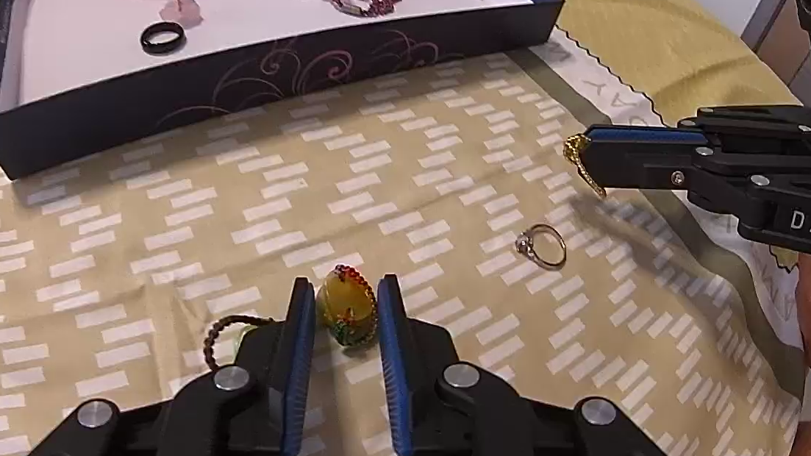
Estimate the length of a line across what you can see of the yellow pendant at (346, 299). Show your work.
Real span ~ 2.4 cm
Edge pixels: (346, 265), (346, 347)
Span in pixels = 347 - 265 = 82 px
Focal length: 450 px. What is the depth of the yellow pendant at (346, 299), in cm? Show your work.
Depth = focal length * real span / span in pixels = 450 * 2.4 / 82 = 13.2 cm
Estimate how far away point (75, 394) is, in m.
0.101
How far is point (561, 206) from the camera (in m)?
0.172
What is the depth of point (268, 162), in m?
0.167
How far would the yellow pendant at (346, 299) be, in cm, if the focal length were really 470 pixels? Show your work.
Depth = focal length * real span / span in pixels = 470 * 2.4 / 82 = 13.8 cm
